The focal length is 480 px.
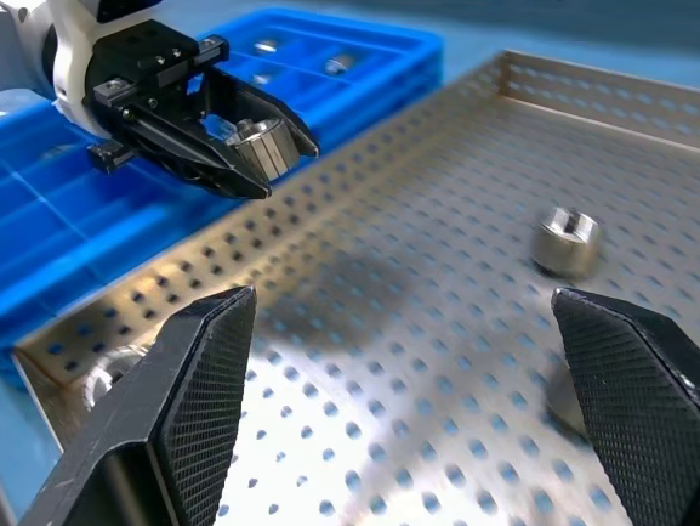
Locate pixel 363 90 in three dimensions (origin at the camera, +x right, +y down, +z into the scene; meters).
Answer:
(0.009, -0.120, 0.330)

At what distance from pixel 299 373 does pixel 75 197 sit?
22.8 centimetres

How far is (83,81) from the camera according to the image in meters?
0.216

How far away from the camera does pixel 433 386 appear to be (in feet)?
0.744

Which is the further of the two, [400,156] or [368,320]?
[400,156]

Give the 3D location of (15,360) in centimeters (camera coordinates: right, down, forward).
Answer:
(-15.4, 4.5, 21.6)

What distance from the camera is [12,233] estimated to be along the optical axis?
1.065 ft

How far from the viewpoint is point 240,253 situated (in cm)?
28.9

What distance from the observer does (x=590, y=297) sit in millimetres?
93

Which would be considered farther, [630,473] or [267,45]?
[267,45]

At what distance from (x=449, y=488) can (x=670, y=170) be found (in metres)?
0.260

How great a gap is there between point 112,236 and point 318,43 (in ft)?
1.034

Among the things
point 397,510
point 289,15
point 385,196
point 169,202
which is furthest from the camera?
point 289,15

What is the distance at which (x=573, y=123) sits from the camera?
37.1 centimetres

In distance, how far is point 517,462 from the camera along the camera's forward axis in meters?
0.198

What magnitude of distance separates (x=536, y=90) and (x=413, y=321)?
25.2 centimetres

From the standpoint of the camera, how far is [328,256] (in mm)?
298

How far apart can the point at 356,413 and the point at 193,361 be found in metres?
0.165

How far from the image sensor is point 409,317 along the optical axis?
0.844 ft

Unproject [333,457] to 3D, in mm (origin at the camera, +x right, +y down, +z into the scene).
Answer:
(-8, 86, 210)

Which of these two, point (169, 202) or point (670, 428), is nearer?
point (670, 428)

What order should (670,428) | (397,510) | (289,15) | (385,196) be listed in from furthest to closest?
(289,15), (385,196), (397,510), (670,428)

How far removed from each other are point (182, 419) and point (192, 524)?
0.015 metres
